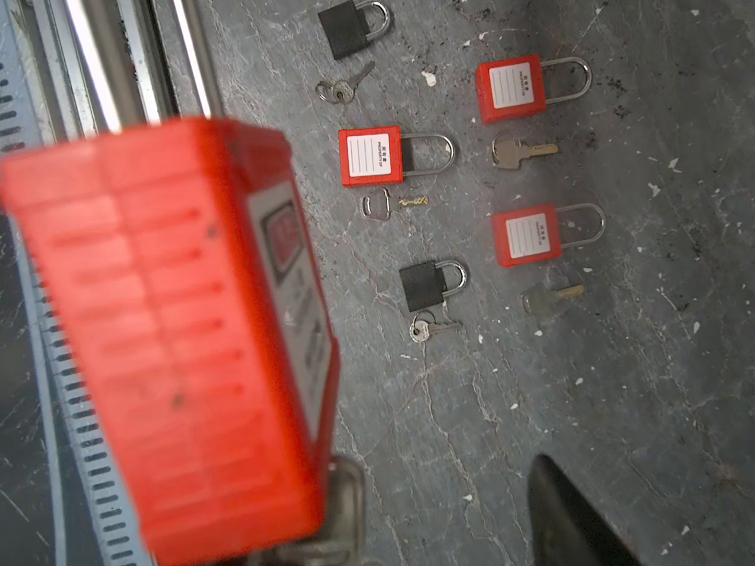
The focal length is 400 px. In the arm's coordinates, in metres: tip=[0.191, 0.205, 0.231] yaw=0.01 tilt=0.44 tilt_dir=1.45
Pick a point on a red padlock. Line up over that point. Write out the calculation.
Red padlock: at (510, 80)
Going straight down, the gripper lands at: (387, 300)
Error right in the picture: about 0.091 m
Error up in the picture: about 0.155 m
Picture right, in the arm's axes = (cos(yaw), sin(yaw)) = (cos(0.01), sin(0.01)) = (1.000, 0.010)
Picture up, in the arm's axes = (-sin(yaw), cos(yaw)) = (-0.010, 1.000)
Move = error right * picture right + error up * picture up = 0.091 * (1.000, 0.010) + 0.155 * (-0.010, 1.000) = (0.089, 0.156) m
Target = tip + move = (0.191, 0.205) + (0.089, 0.156) = (0.280, 0.361) m
Distance to move = sqrt(0.089^2 + 0.156^2) = 0.180 m
Lined up already (within 0.02 m)? 0.180 >= 0.02, so no
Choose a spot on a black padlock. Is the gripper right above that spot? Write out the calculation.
Black padlock: at (347, 30)
Going straight down, the gripper lands at: (387, 300)
Error right in the picture: about -0.028 m
Error up in the picture: about 0.190 m
Picture right, in the arm's axes = (cos(yaw), sin(yaw)) = (cos(0.01), sin(0.01)) = (1.000, 0.010)
Picture up, in the arm's axes = (-sin(yaw), cos(yaw)) = (-0.010, 1.000)
Move = error right * picture right + error up * picture up = -0.028 * (1.000, 0.010) + 0.190 * (-0.010, 1.000) = (-0.030, 0.190) m
Target = tip + move = (0.191, 0.205) + (-0.030, 0.190) = (0.161, 0.395) m
Distance to move = sqrt((-0.030)^2 + 0.190^2) = 0.192 m
Lined up (within 0.02 m)? 0.192 >= 0.02, so no
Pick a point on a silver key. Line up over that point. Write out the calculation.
Silver key: at (510, 149)
Going straight down, the gripper lands at: (387, 300)
Error right in the picture: about 0.096 m
Error up in the picture: about 0.111 m
Picture right, in the arm's axes = (cos(yaw), sin(yaw)) = (cos(0.01), sin(0.01)) = (1.000, 0.010)
Picture up, in the arm's axes = (-sin(yaw), cos(yaw)) = (-0.010, 1.000)
Move = error right * picture right + error up * picture up = 0.096 * (1.000, 0.010) + 0.111 * (-0.010, 1.000) = (0.095, 0.112) m
Target = tip + move = (0.191, 0.205) + (0.095, 0.112) = (0.286, 0.317) m
Distance to move = sqrt(0.095^2 + 0.112^2) = 0.147 m
Lined up already (within 0.02 m)? 0.147 >= 0.02, so no
